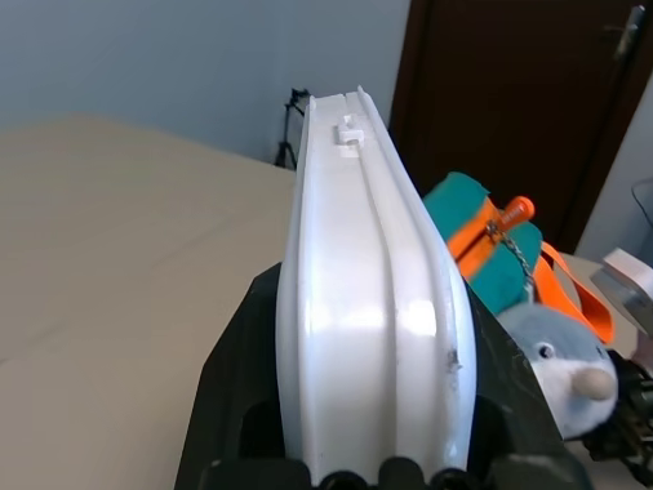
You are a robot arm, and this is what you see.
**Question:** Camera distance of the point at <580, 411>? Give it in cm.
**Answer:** 25.2 cm

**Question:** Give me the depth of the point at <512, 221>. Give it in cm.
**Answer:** 32.1 cm

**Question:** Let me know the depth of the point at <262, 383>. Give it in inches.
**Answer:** 3.1 in

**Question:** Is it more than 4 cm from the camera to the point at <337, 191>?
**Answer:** yes

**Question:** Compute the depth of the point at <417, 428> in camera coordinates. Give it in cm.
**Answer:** 7.3 cm

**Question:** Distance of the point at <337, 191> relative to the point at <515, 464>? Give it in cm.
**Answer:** 5.9 cm

